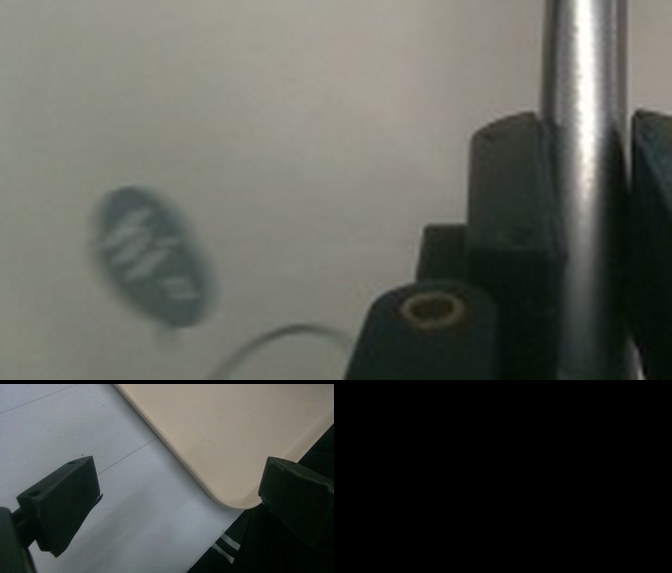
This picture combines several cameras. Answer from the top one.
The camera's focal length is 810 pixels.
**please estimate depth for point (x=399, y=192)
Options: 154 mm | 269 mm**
154 mm

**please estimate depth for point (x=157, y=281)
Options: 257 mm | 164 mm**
164 mm

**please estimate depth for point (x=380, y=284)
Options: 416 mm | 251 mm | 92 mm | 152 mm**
152 mm

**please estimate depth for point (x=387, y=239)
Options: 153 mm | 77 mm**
153 mm

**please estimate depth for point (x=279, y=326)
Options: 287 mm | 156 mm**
156 mm

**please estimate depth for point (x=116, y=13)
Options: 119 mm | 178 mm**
178 mm

